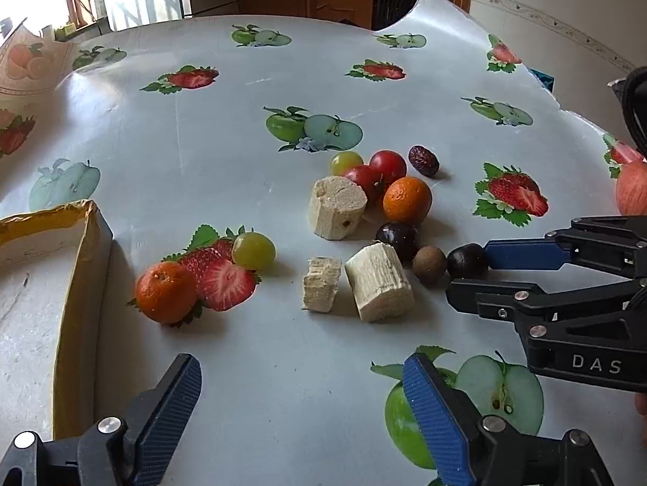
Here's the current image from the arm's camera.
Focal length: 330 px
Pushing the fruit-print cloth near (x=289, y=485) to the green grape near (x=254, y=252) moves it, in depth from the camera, farther
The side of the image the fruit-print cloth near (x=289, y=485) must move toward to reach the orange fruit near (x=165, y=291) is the left.
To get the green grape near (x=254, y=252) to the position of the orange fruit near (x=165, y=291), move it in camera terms 4.4 cm to the left, 2.2 cm down and 3.0 cm back.
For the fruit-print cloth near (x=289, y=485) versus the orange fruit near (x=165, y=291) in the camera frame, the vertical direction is down.
